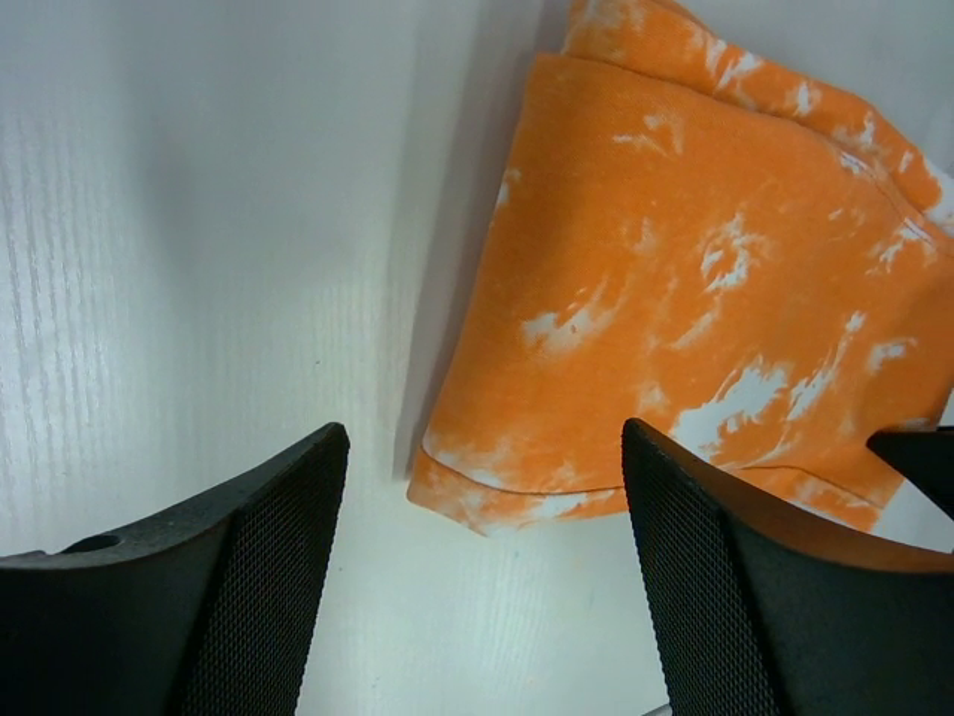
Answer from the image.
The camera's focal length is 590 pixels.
With respect to the gripper, is the orange fabric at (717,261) located on the left or on the right? Reply in plain English. I'd say right.
How far must the end effector move forward until its tips are level with the orange fabric in m? Reply in plain English. Around 0.094 metres to go.
